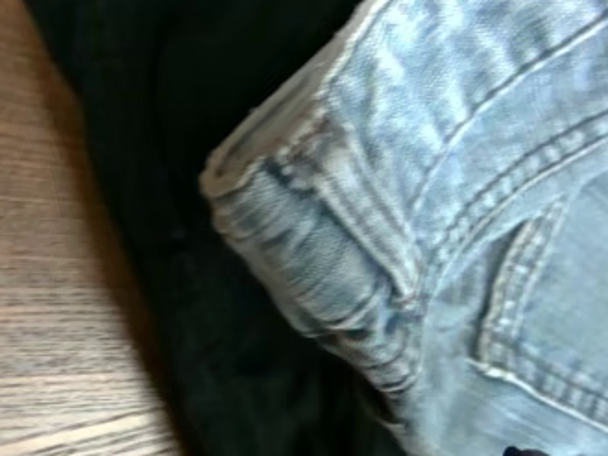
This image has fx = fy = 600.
**Question:** Which sits closer to the camera, point <69, 261> or point <433, 421>, in this frame?
1. point <69, 261>
2. point <433, 421>
**Answer:** 2.

**Question:** Which sits closer to the camera, point <315, 216> or point <69, 185>, in this frame?
1. point <315, 216>
2. point <69, 185>
**Answer:** 1.

**Question:** Which sits closer to the camera, point <346, 226> or point <2, 222>, in this frame?
1. point <2, 222>
2. point <346, 226>
**Answer:** 2.

**Question:** the depth at point <278, 63>?
1. 0.075 m
2. 0.289 m
3. 0.148 m
4. 0.566 m
**Answer:** 3.

